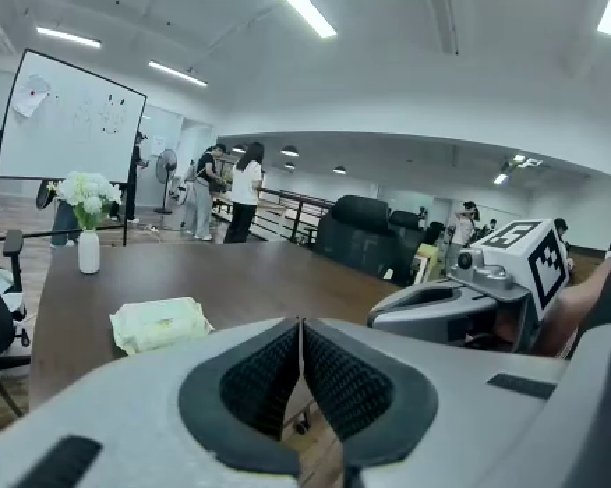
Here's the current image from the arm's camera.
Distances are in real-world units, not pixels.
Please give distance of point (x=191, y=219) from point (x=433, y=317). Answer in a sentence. That's roughly 4.08 metres.
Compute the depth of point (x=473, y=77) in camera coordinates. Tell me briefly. 1.75 metres.
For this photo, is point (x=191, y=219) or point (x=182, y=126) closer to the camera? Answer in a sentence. Point (x=191, y=219) is closer to the camera.
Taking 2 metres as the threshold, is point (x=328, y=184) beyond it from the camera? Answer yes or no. yes
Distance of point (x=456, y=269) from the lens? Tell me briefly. Looks like 0.20 metres.
